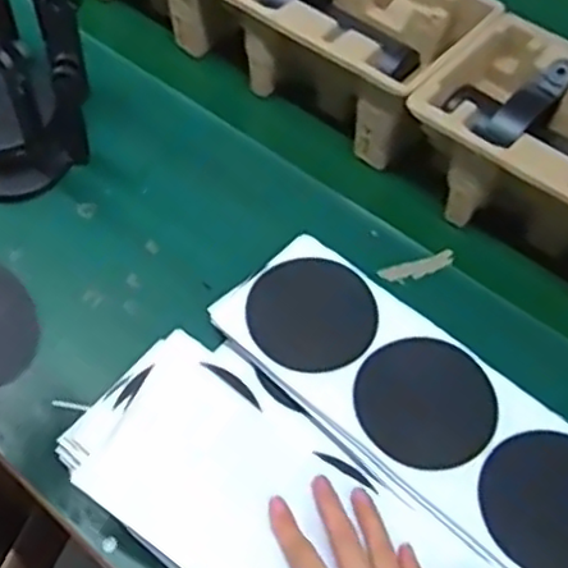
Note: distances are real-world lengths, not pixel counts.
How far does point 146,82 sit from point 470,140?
1.089 feet

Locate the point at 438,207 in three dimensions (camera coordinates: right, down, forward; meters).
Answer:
(0.129, -0.064, 0.665)

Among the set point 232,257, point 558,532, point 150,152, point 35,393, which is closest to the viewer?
point 558,532

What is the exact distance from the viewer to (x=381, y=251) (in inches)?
25.05

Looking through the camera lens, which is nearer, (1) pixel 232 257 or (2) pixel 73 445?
(2) pixel 73 445

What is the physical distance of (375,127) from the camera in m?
0.667

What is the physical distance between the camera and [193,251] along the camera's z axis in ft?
2.075

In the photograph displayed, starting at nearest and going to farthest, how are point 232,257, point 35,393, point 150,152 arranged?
1. point 35,393
2. point 232,257
3. point 150,152

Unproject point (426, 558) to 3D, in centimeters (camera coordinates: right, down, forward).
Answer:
(8.4, 16.4, 46.7)

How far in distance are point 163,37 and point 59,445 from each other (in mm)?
450

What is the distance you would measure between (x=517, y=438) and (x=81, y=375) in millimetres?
309

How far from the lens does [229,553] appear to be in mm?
464

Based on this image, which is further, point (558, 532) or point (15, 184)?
point (15, 184)

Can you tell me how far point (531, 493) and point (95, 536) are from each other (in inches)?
11.17

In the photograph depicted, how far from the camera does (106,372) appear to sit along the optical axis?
22.20 inches

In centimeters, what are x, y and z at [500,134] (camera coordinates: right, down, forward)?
(16.1, -11.2, 59.5)

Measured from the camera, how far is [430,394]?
53.9cm

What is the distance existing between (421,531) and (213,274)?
9.97 inches

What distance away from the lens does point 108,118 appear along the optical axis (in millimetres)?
706

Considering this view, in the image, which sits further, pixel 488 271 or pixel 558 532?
pixel 488 271

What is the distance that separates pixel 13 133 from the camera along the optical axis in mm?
643

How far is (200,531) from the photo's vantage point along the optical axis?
0.475 meters

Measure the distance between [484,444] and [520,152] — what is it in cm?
21.0
